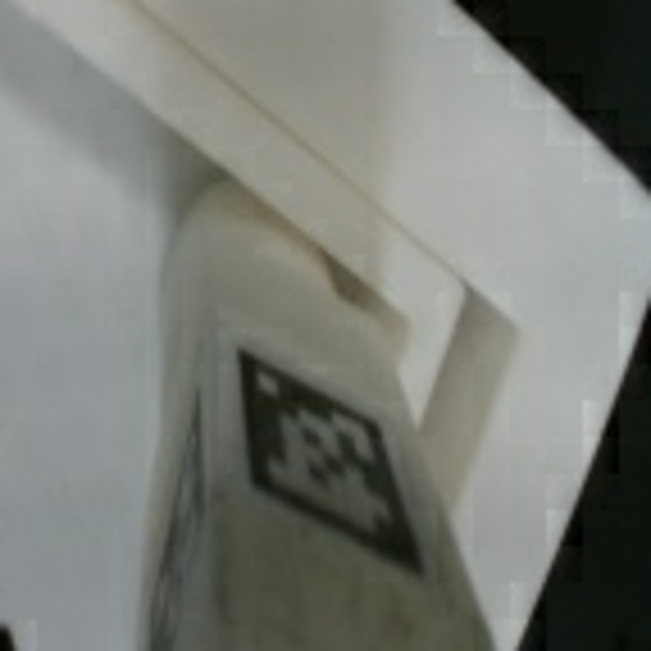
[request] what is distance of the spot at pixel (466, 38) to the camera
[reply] About 11.2 centimetres
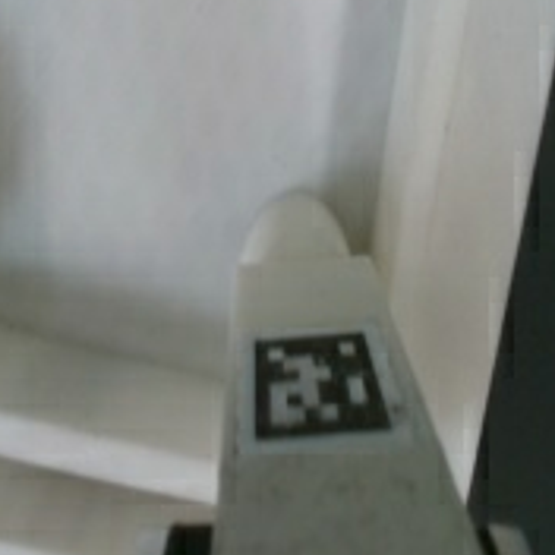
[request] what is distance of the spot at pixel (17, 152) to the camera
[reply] About 13.1 centimetres
